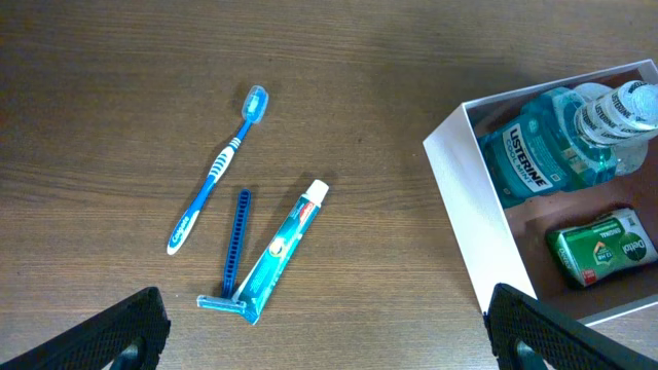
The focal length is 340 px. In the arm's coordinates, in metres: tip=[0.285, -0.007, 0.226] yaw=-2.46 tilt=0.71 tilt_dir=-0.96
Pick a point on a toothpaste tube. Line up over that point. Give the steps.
Toothpaste tube: pixel (254, 291)
Spot straight below the gripper: (312, 280)
Offset right in the picture ≈ -0.053 m
Offset up in the picture ≈ -0.010 m
Picture right, in the arm's axes = (cos(yaw), sin(yaw)) = (cos(-2.46), sin(-2.46)) = (-0.777, -0.630)
Picture up, in the arm's axes = (-sin(yaw), cos(yaw)) = (0.630, -0.777)
Move = offset right × picture right + offset up × picture up = -0.053 × (-0.777, -0.630) + (-0.010) × (0.630, -0.777) = (0.035, 0.041) m
New position = tip + move = (0.285, -0.007) + (0.035, 0.041) = (0.320, 0.034) m
Length of the move = √(0.035² + 0.041²) = 0.054 m
Already lined up (within 0.02 m)? 0.054 ≥ 0.02, so no
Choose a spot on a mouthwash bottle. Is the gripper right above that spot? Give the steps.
Mouthwash bottle: pixel (577, 135)
Spot straight below the gripper: (312, 280)
Offset right in the picture ≈ 0.176 m
Offset up in the picture ≈ 0.101 m
Picture right, in the arm's axes = (cos(yaw), sin(yaw)) = (cos(-2.46), sin(-2.46)) = (-0.777, -0.630)
Picture up, in the arm's axes = (-sin(yaw), cos(yaw)) = (0.630, -0.777)
Move = offset right × picture right + offset up × picture up = 0.176 × (-0.777, -0.630) + 0.101 × (0.630, -0.777) = (-0.073, -0.189) m
New position = tip + move = (0.285, -0.007) + (-0.073, -0.189) = (0.212, -0.196) m
Length of the move = √((-0.073)² + (-0.189)²) = 0.203 m
Lined up (within 0.02 m)? 0.203 ≥ 0.02, so no
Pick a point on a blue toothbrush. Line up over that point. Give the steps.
Blue toothbrush: pixel (257, 99)
Spot straight below the gripper: (312, 280)
Offset right in the picture ≈ -0.060 m
Offset up in the picture ≈ 0.176 m
Picture right, in the arm's axes = (cos(yaw), sin(yaw)) = (cos(-2.46), sin(-2.46)) = (-0.777, -0.630)
Picture up, in the arm's axes = (-sin(yaw), cos(yaw)) = (0.630, -0.777)
Move = offset right × picture right + offset up × picture up = -0.060 × (-0.777, -0.630) + 0.176 × (0.630, -0.777) = (0.158, -0.099) m
New position = tip + move = (0.285, -0.007) + (0.158, -0.099) = (0.443, -0.106) m
Length of the move = √(0.158² + (-0.099)²) = 0.186 m
Already lined up (within 0.02 m)? 0.186 ≥ 0.02, so no
